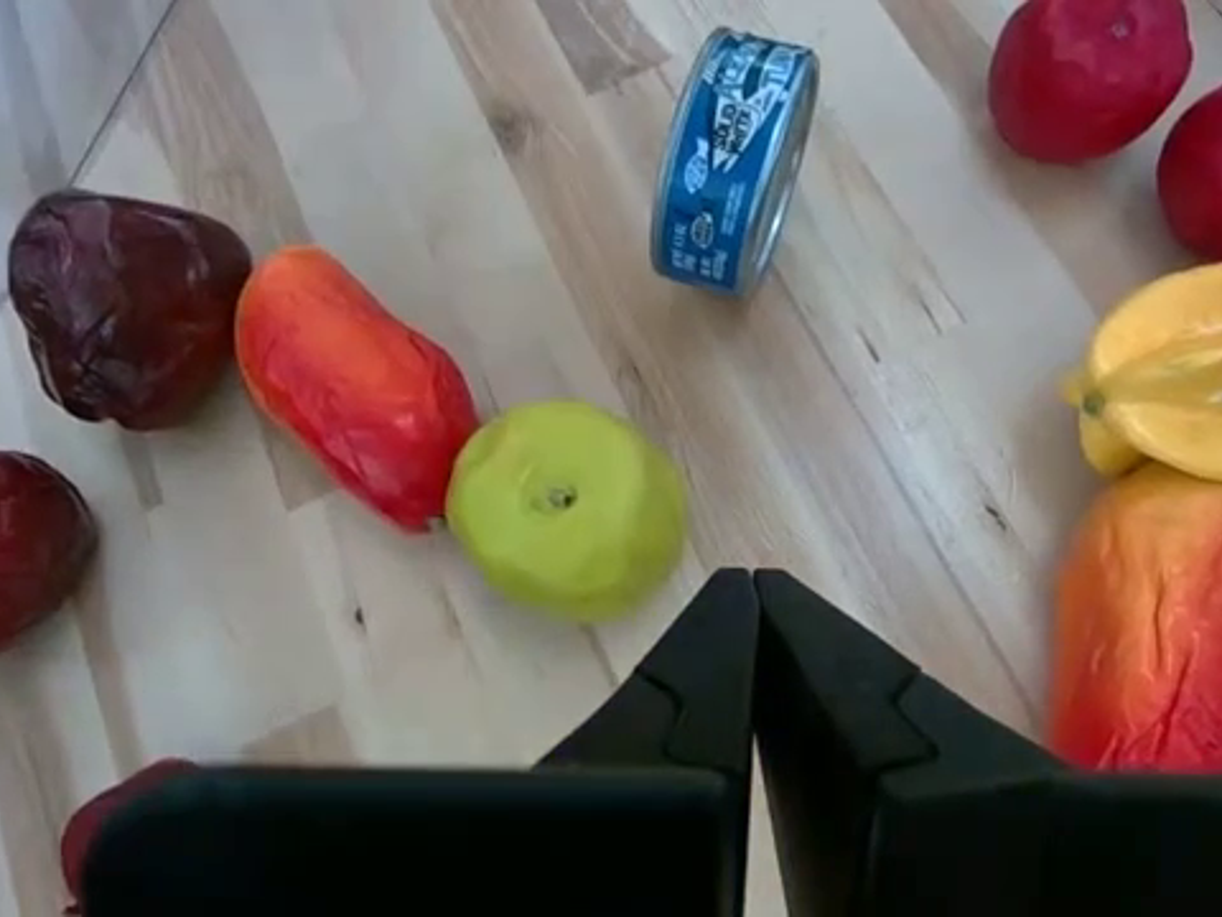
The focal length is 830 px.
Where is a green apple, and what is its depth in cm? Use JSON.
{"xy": [566, 518], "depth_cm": 24.0}
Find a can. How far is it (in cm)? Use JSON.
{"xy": [737, 141], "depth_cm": 25.4}
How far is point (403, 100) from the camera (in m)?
0.361
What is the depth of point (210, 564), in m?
0.310
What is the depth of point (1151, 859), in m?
0.035
